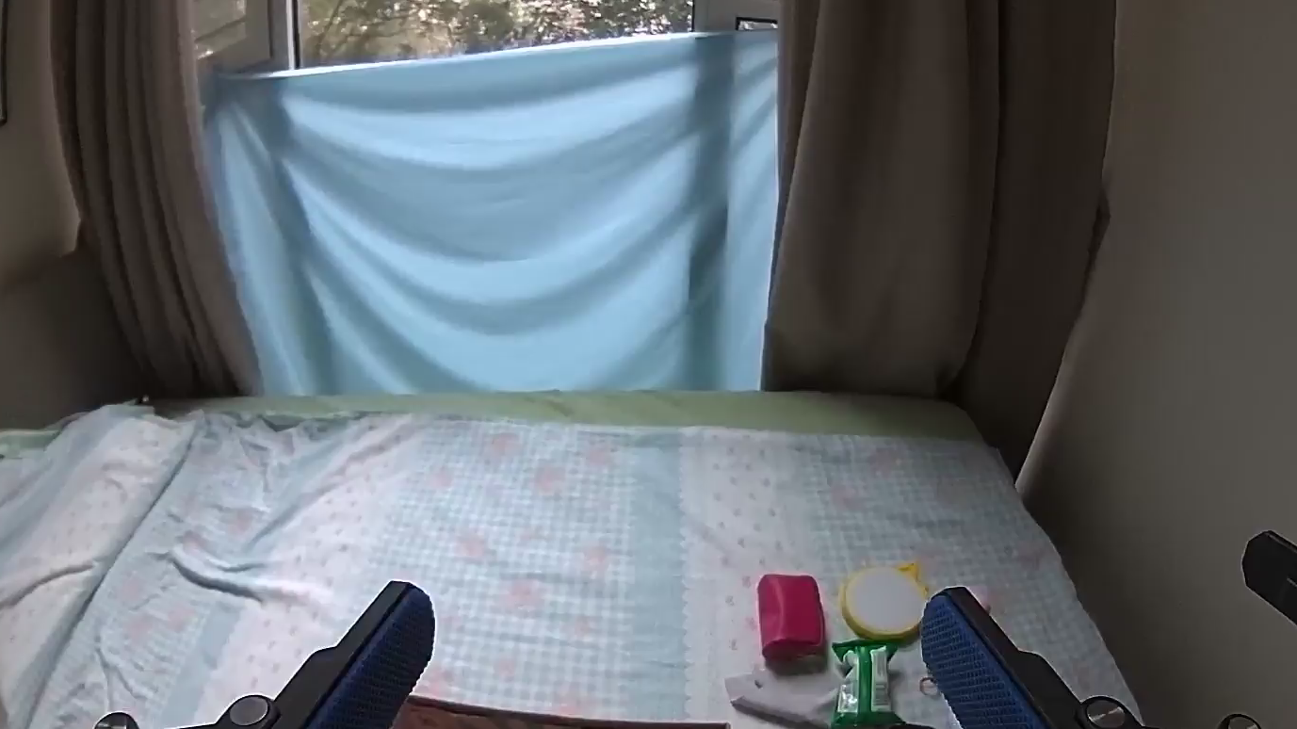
How far from the camera would you say the pink pouch is? Tell me briefly.
Answer: Estimated at 60.2 cm.
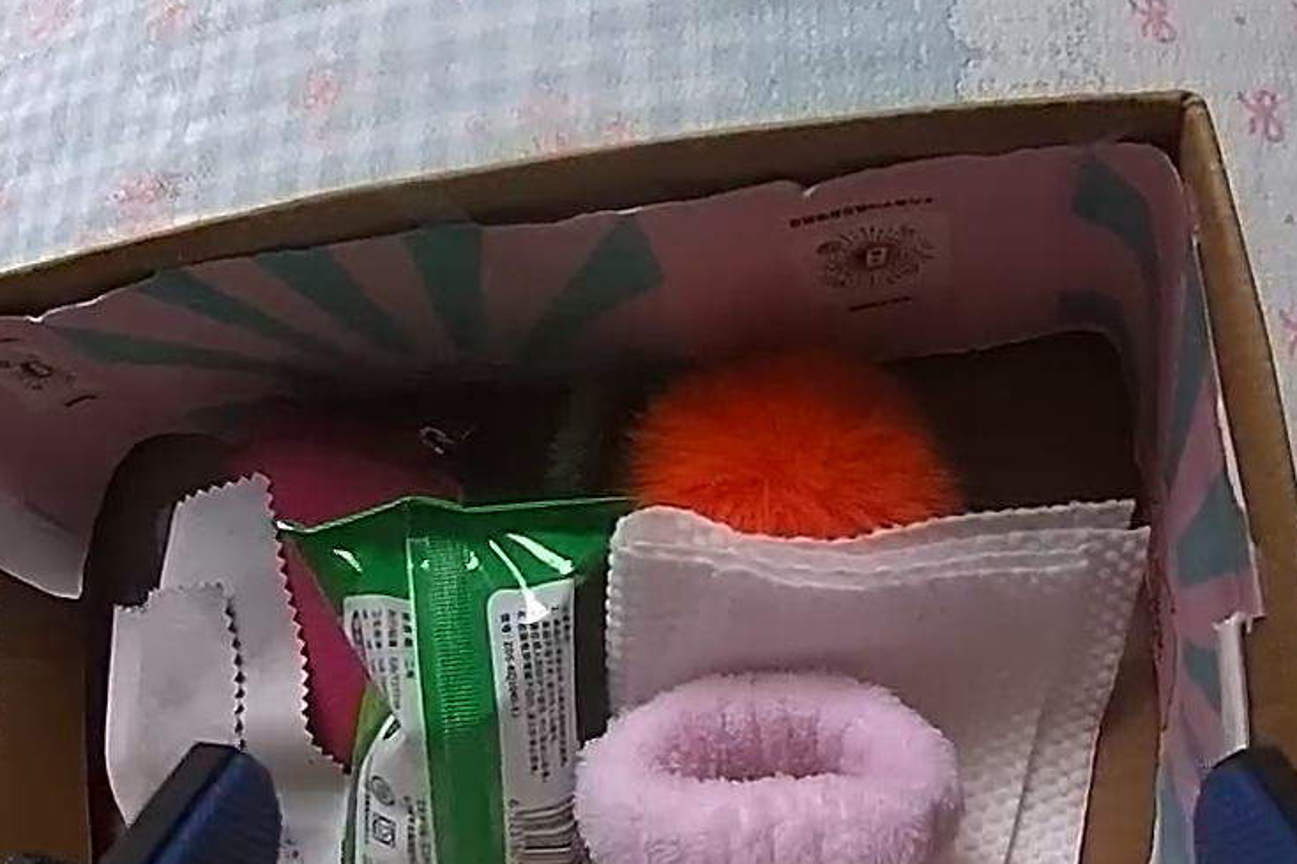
How far from the camera would you say the green wipes pack is? Tell me briefly.
Answer: Estimated at 20.6 cm.
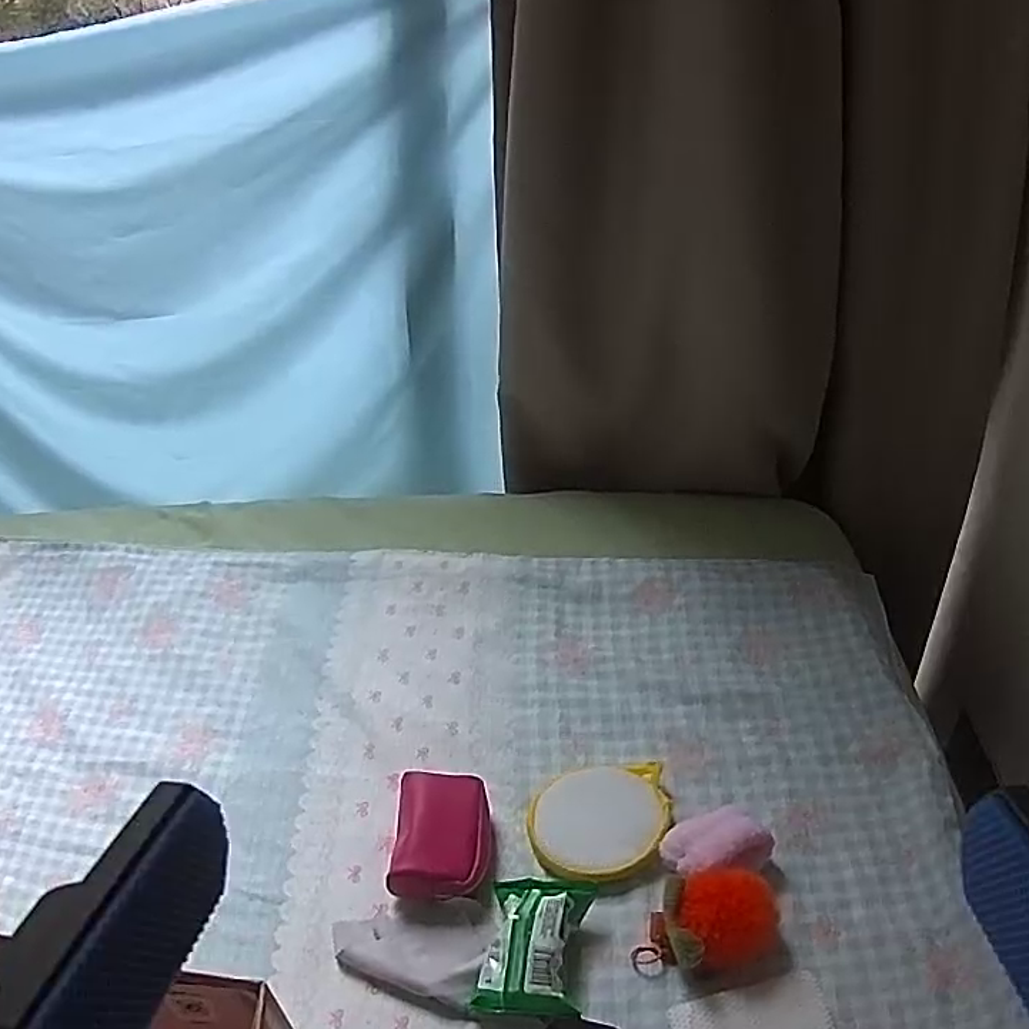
How far from the camera would you say the pink pouch is? Tell me briefly.
Answer: Estimated at 60.8 cm.
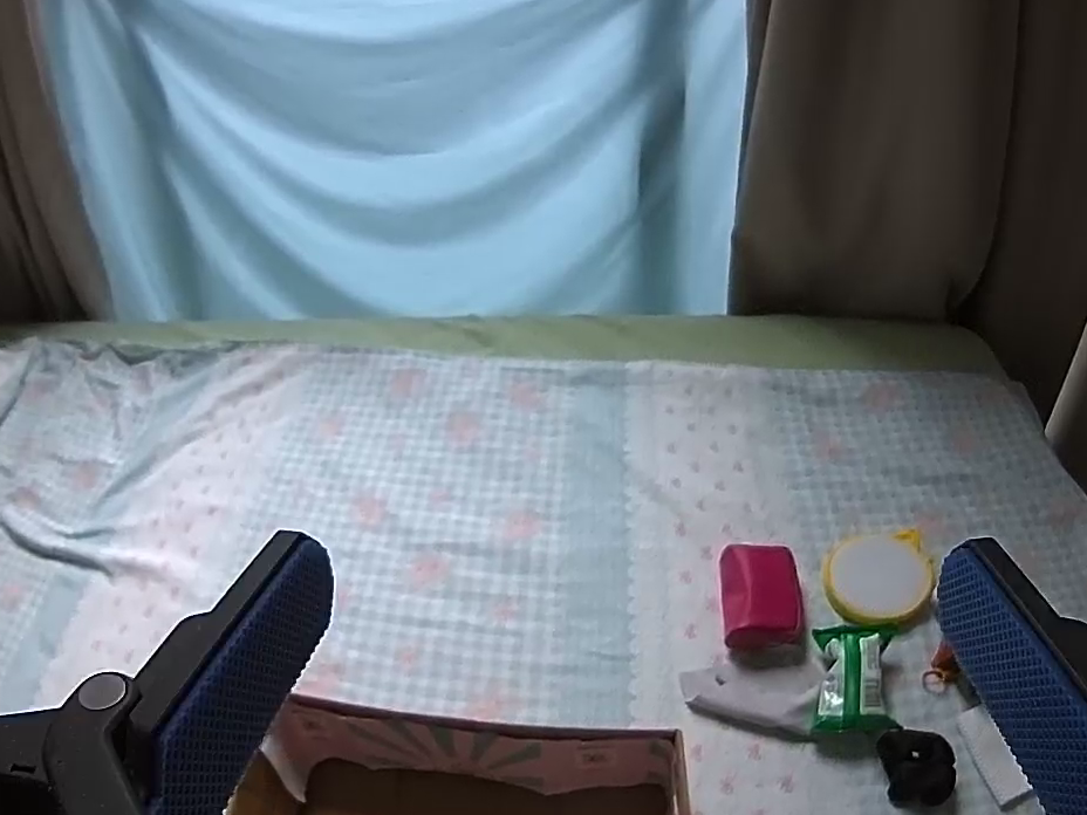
How far from the camera would you say the pink pouch is? Tell me briefly.
Answer: Estimated at 62.5 cm.
